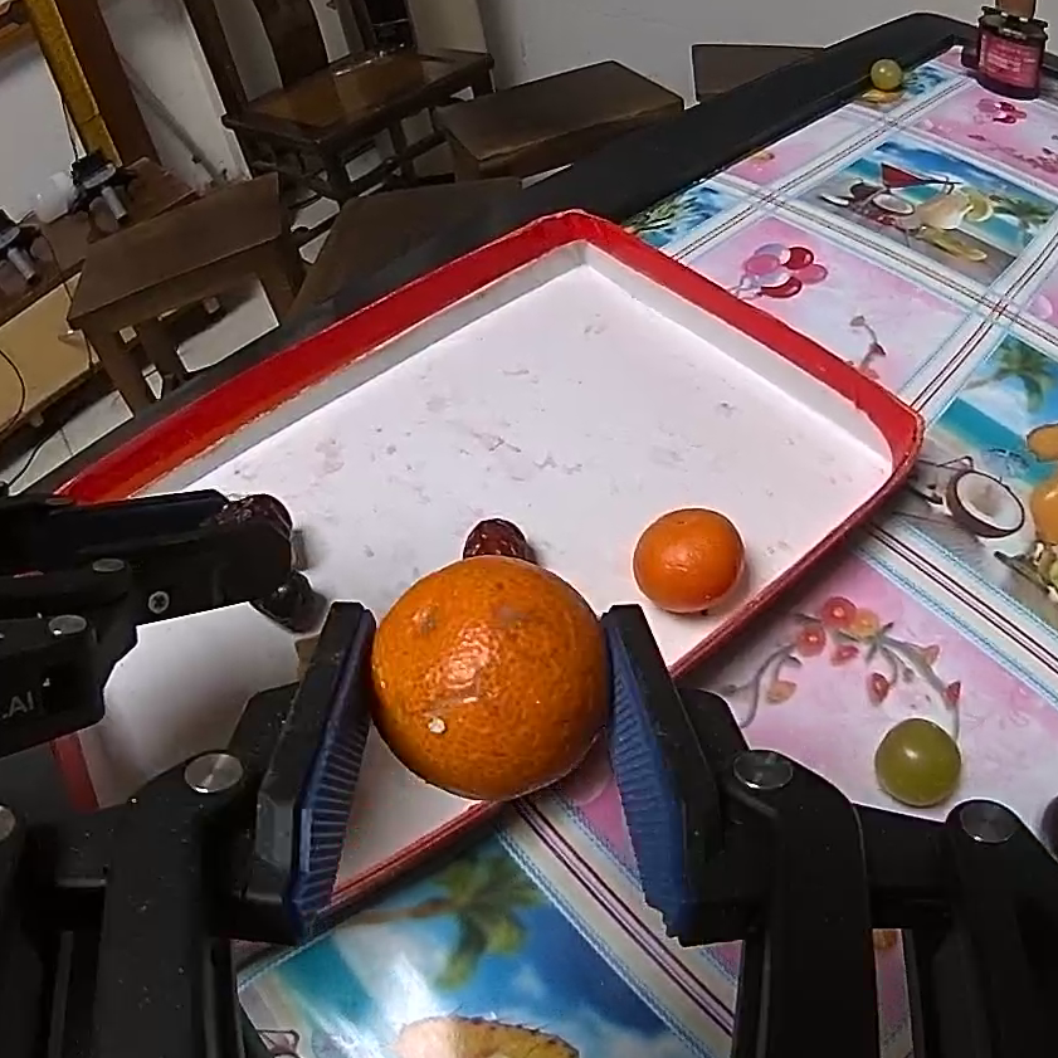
In image terms, which way, right or left, should the gripper shift to go from the large orange at column 490, row 678 over to the green grape at column 917, row 760?
right
If this photo is mirrored horizontally, which side of the green grape at column 917, row 760 will the large orange at column 490, row 678 be on, right or left?
right
If the green grape at column 917, row 760 were moved to exactly where the large orange at column 490, row 678 is, would it look bigger in the photo?
yes
